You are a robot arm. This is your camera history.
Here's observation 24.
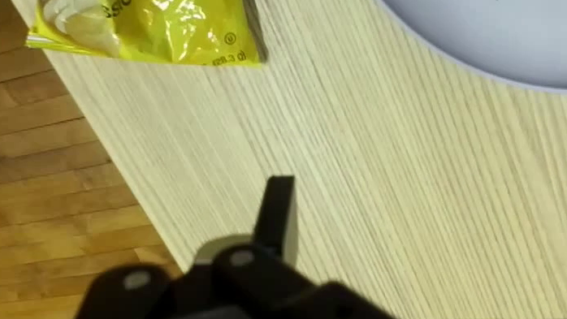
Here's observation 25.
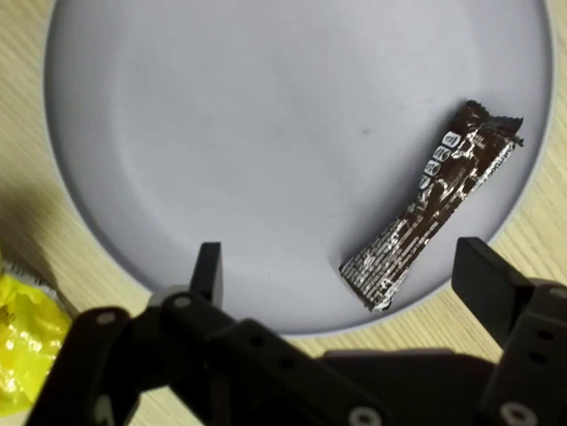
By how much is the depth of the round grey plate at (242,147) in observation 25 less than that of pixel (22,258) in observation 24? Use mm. 1560
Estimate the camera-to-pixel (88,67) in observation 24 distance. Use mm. 400
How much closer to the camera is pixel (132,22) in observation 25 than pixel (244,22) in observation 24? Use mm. 97
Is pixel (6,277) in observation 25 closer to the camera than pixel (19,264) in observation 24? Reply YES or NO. YES
